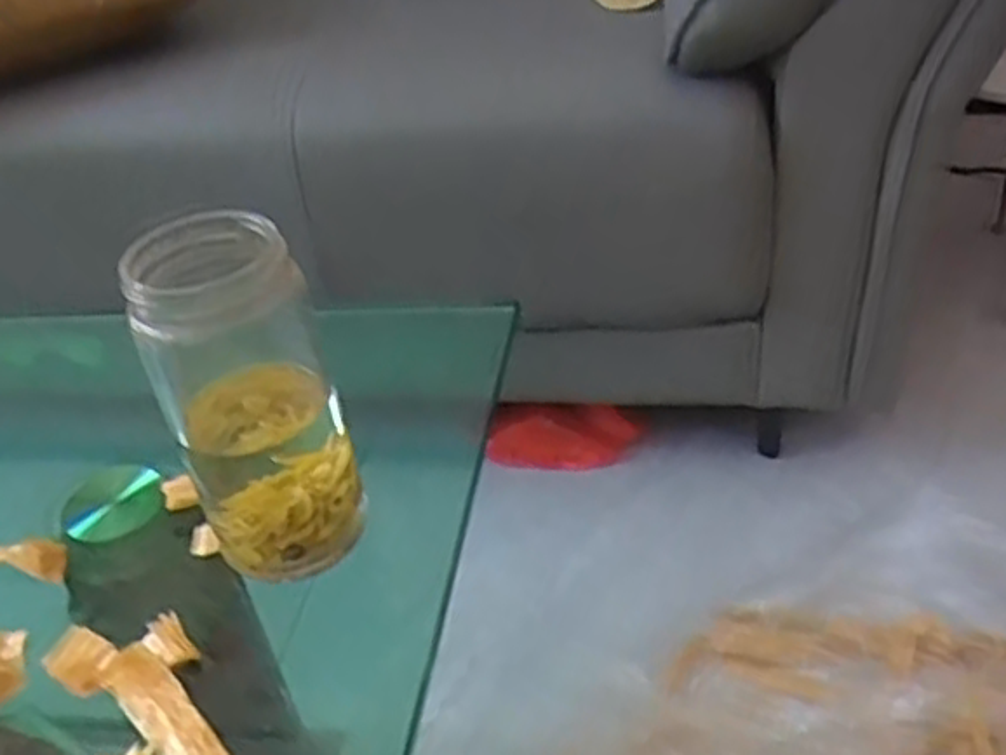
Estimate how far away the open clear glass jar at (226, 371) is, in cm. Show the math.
Endpoints: (188, 214), (308, 576)
Actual span ~ 16.4 cm
Span in the image = sqrt((308 - 188)**2 + (576 - 214)**2) = 381 px
Focal length ~ 1030 px
Distance from the camera = focal length * actual span / span in the image = 1030 * 16.4 / 381 = 44.3 cm
